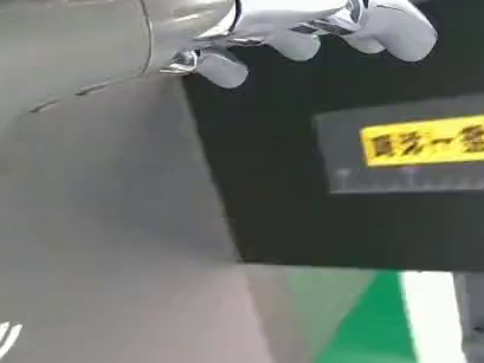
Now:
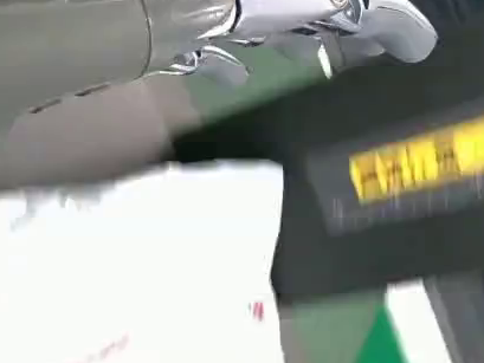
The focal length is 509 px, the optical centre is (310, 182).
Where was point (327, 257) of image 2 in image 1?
[327, 221]
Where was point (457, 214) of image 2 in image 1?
[476, 203]
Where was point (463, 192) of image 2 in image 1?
out of view
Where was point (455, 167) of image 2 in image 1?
[483, 150]
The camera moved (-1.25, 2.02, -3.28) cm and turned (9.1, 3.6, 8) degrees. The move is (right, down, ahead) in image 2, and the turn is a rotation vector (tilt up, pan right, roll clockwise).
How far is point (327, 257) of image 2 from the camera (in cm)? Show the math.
Same point in image 1: (327, 221)
Lens distortion: small
With the camera's turn undone = (327, 221) rotated by (-9.1, -3.6, -8) degrees = (306, 303)
Disparity in y = 303 − 257 = 46 px
Pixels from centre = 303 − 182 = 121 px
Depth = (focal length × move down − pixels from centre × move ahead) ÷ disparity = (509 × 2.02 − 121 × (-3.28)) ÷ 46 = (1028.18 − (-396.88)) ÷ 46 = 1425.06 ÷ 46 = 31.0 cm
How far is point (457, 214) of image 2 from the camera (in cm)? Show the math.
Same point in image 1: (476, 203)
Lens distortion: small
With the camera's turn undone = (476, 203) rotated by (-9.1, -3.6, -8) degrees = (451, 263)
Disparity in y = 263 − 214 = 49 px
Pixels from centre = 263 − 182 = 81 px
Depth = (focal length × move down − pixels from centre × move ahead) ÷ disparity = (509 × 2.02 − 81 × (-3.28)) ÷ 49 = (1028.18 − (-265.68)) ÷ 49 = 1293.86 ÷ 49 = 26.4 cm
